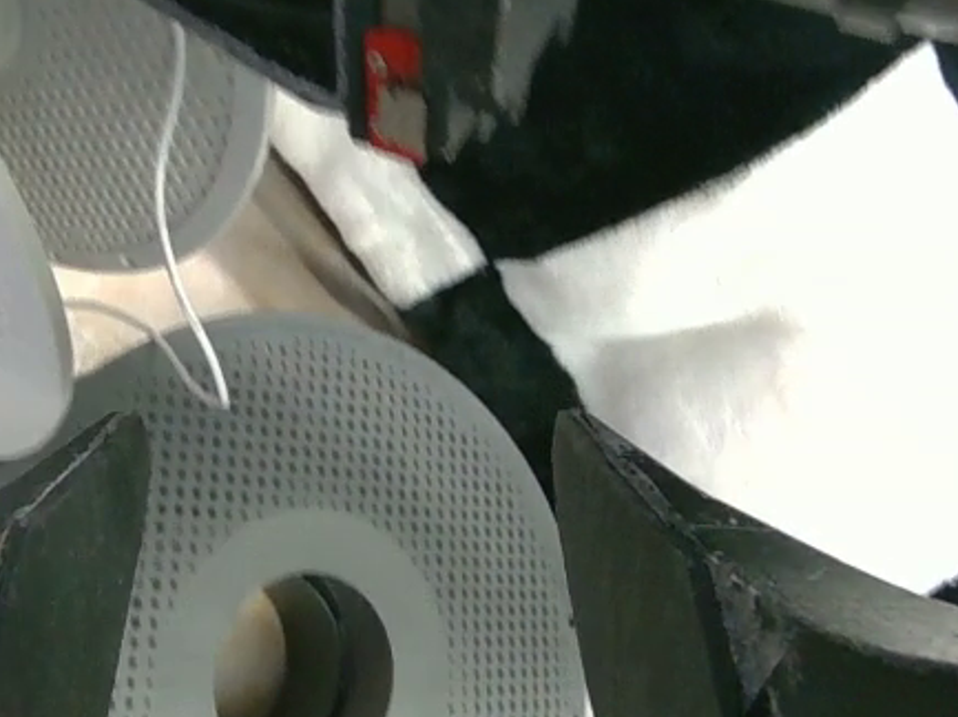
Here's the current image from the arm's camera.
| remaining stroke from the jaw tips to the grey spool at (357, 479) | 6.0 cm |
